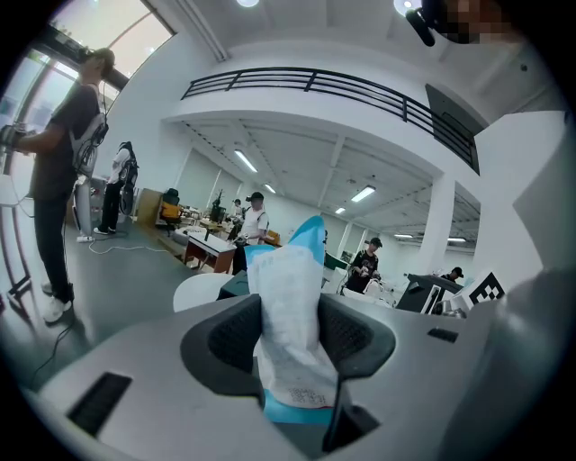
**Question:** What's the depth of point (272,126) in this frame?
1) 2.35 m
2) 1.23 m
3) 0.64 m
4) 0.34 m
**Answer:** 1

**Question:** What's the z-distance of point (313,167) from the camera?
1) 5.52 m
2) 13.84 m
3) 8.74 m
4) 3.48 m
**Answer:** 4

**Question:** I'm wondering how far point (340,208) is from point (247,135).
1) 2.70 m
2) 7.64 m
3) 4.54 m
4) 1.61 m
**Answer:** 3

